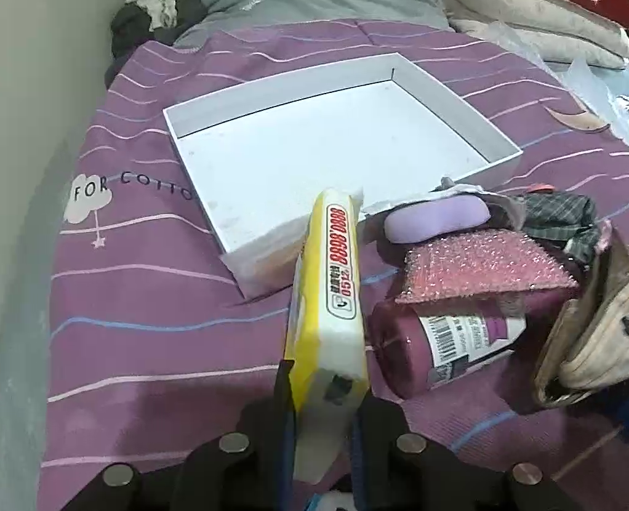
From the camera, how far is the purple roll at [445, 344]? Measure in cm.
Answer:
The purple roll at [445, 344] sits 17.1 cm from the camera.
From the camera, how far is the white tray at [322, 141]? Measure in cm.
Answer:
The white tray at [322, 141] sits 33.5 cm from the camera.
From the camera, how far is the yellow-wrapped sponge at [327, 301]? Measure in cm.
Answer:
The yellow-wrapped sponge at [327, 301] sits 11.0 cm from the camera.
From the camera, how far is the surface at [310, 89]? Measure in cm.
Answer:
The surface at [310, 89] sits 36.4 cm from the camera.
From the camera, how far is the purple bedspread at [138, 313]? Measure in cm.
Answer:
The purple bedspread at [138, 313] sits 20.3 cm from the camera.
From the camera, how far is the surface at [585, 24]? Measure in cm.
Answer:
The surface at [585, 24] sits 61.5 cm from the camera.
